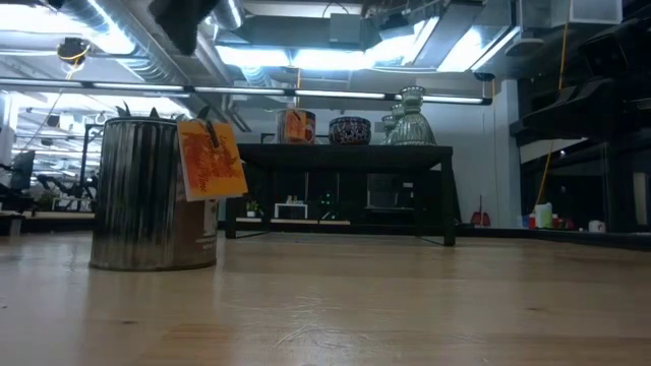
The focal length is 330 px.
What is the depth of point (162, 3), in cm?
24.8
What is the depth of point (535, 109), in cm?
44.3
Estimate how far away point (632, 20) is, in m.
0.324
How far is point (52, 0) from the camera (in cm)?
15.9
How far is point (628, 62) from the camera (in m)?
0.333
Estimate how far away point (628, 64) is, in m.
0.334
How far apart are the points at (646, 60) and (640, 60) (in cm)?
0.5
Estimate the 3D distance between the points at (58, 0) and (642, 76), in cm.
47.2
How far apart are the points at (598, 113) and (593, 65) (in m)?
0.070
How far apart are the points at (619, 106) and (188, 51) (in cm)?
39.1
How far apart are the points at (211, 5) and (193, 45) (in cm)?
8.9
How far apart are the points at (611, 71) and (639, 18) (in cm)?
5.4
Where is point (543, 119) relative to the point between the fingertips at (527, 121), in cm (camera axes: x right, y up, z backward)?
1.2, 0.1, 0.8
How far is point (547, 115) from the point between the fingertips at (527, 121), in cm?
1.9
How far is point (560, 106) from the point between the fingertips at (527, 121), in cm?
3.3
